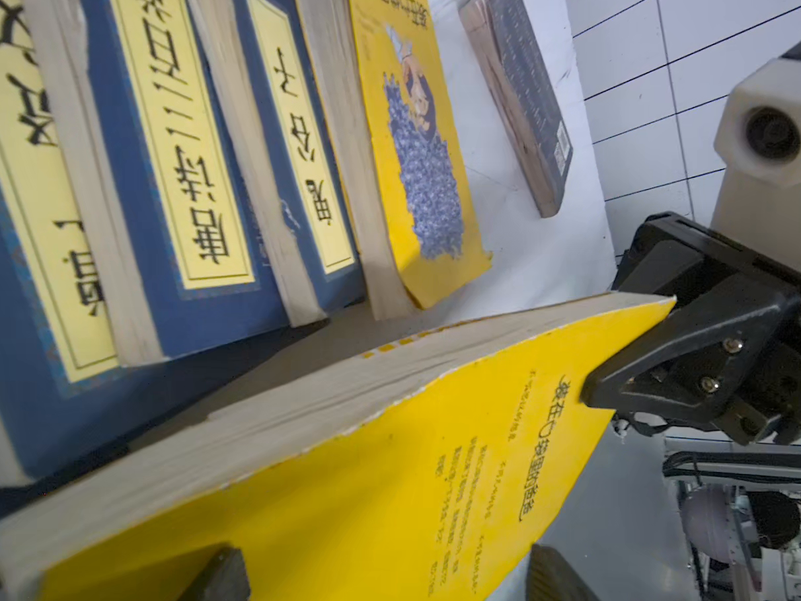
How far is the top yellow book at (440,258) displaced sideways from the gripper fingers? Right: 1.3 inches.
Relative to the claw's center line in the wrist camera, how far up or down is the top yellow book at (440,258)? Up: 0.4 inches.
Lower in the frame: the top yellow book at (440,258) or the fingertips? The fingertips.
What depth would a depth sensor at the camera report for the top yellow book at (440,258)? 8.9 inches.
